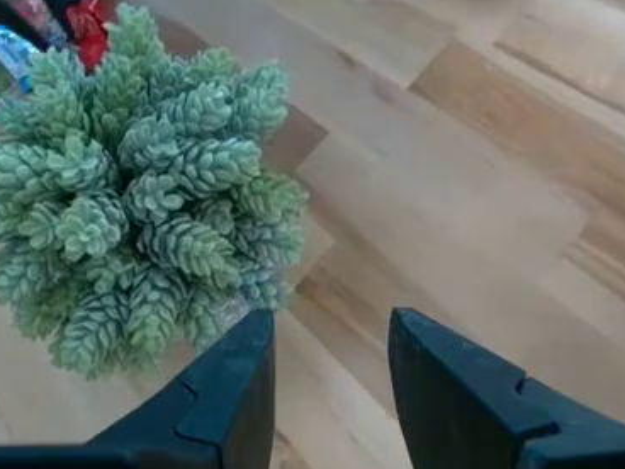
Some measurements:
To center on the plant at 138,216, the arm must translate left.
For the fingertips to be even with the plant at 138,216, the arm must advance 9.3 cm.
